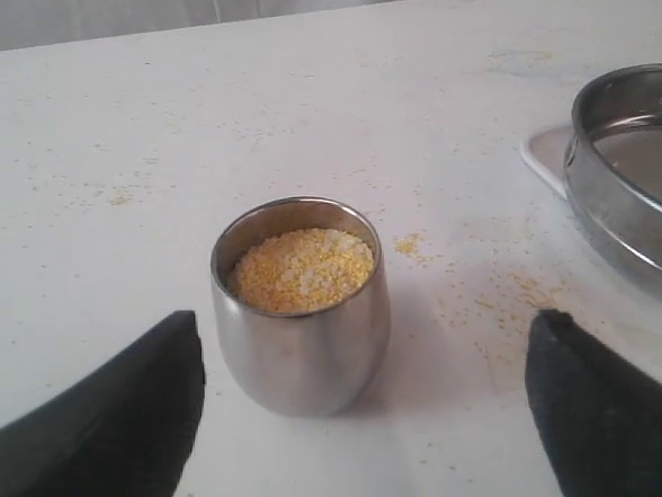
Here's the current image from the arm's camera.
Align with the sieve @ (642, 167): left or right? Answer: Right, judging by the image.
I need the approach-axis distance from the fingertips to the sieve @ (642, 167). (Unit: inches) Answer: Still 10.2in.
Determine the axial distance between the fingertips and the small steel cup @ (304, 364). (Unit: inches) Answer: Roughly 2.7in.
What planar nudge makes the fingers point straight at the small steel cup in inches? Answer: Move the gripper 0.9in to the left and 2.2in down.
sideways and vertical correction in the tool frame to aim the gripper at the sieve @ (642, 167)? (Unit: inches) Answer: To center the sieve @ (642, 167) on the tool axis, the gripper moves 7.4in to the right and 1.5in down.
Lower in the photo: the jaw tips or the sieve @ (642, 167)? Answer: The jaw tips are lower in the photo.
